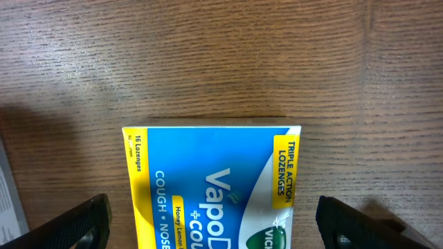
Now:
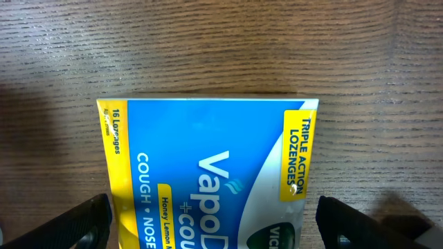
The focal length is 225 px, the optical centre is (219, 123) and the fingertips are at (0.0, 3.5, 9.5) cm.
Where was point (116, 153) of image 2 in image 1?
[138, 171]
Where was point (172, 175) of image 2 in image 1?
[184, 188]
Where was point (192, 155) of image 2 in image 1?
[199, 171]
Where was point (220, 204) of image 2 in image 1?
[223, 211]
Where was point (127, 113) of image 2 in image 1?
[147, 138]
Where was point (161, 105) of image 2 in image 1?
[175, 132]
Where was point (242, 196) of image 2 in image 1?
[241, 205]
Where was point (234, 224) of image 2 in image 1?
[236, 228]
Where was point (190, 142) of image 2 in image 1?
[198, 161]
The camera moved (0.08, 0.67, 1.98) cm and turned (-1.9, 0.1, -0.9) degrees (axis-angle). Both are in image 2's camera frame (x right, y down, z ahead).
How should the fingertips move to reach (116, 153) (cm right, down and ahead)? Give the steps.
Same point in image 1: (138, 171)
Lens distortion: small
Without the rotation = (138, 171) rotated by (1.9, -0.1, 0.9) degrees = (137, 162)
Parallax in x = 137 - 116 = 21 px
Pixels from centre = 137 - 219 = -82 px
Depth = (focal length * move right - pixels from centre * move ahead) / parallax = (225 * 0.08 - (-82) * 1.98) / 21 = (18 - (-162.36)) / 21 = 180.36 / 21 = 8.6 cm
Right of the camera = (x - centre x) * depth / focal length = (116 - 219) * 8.6 / 225 = -3.9 cm
Down from the camera = (y - centre y) * depth / focal length = (153 - 123) * 8.6 / 225 = 1.1 cm
From the fingertips = (right, down, depth) - fingertips = (-3.9, 1.1, 8.6) - (0.0, 3.5, 9.5) = (-3.9, -2.4, -0.9) cm
Would closing now pinch that exact spot? no
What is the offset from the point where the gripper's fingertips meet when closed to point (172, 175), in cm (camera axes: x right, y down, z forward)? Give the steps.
Same point in image 1: (184, 188)
Lens distortion: small
Without the rotation = (184, 188) rotated by (1.9, -0.1, 0.9) degrees = (183, 179)
Parallax in x = 183 - 172 = 11 px
Pixels from centre = 183 - 219 = -36 px
Depth = (focal length * move right - pixels from centre * move ahead) / parallax = (225 * 0.08 - (-36) * 1.98) / 11 = (18 - (-71.28)) / 11 = 89.28 / 11 = 8.1 cm
Right of the camera = (x - centre x) * depth / focal length = (172 - 219) * 8.1 / 225 = -1.7 cm
Down from the camera = (y - centre y) * depth / focal length = (175 - 123) * 8.1 / 225 = 1.9 cm
From the fingertips = (right, down, depth) - fingertips = (-1.7, 1.9, 8.1) - (0.0, 3.5, 9.5) = (-1.7, -1.6, -1.4) cm
Would closing now pinch that exact spot? no
